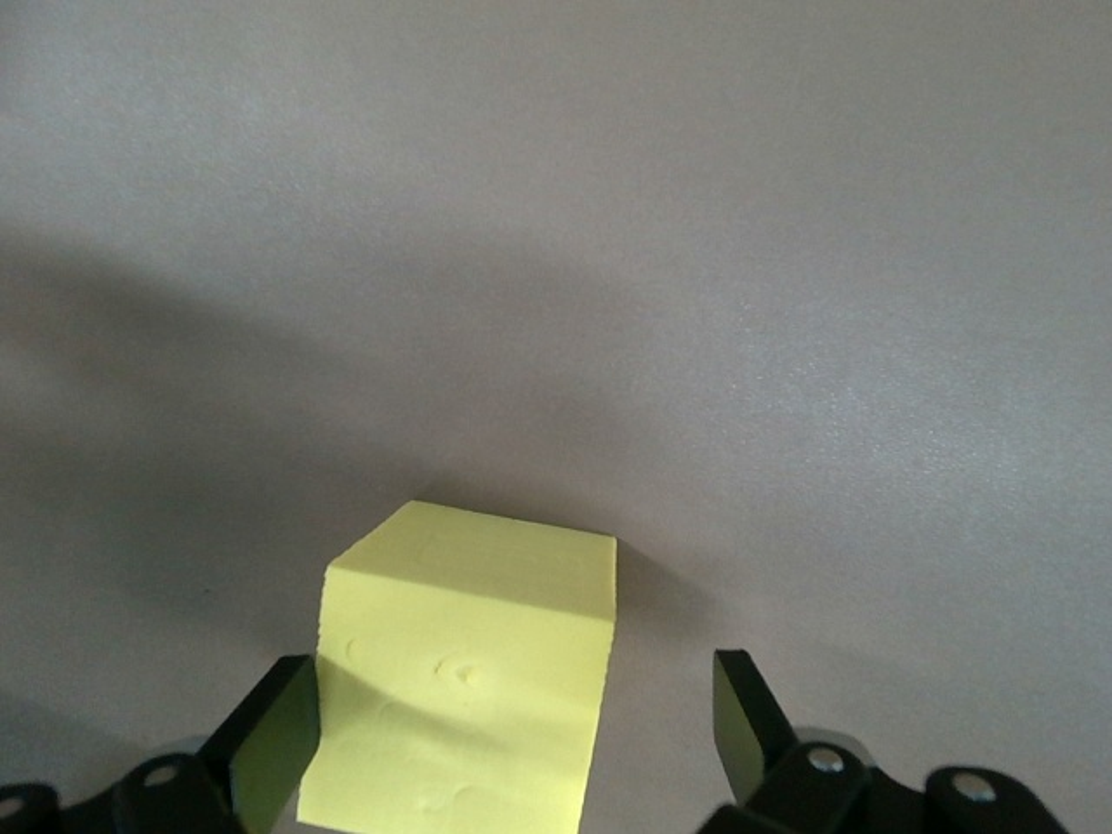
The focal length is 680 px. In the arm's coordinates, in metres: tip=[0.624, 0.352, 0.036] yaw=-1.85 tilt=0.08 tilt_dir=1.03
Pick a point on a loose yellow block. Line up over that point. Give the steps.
Loose yellow block: at (468, 680)
Spot straight below the gripper: (516, 664)
Error right in the picture ≈ -0.006 m
Error up in the picture ≈ 0.008 m, ignoring height (the point only appears below the landing spot because of the viewpoint)
Picture right, in the arm's axes = (cos(yaw), sin(yaw)) = (cos(-1.85), sin(-1.85)) = (-0.276, -0.961)
Picture up, in the arm's axes = (-sin(yaw), cos(yaw)) = (0.961, -0.276)
Move = error right × picture right + error up × picture up = -0.006 × (-0.276, -0.961) + 0.008 × (0.961, -0.276) = (0.009, 0.004) m
Target = tip + move = (0.624, 0.352) + (0.009, 0.004) = (0.633, 0.356) m
Distance to move = √(0.009² + 0.004²) = 0.010 m
Already lined up (within 0.02 m)? 0.010 < 0.02, so yes
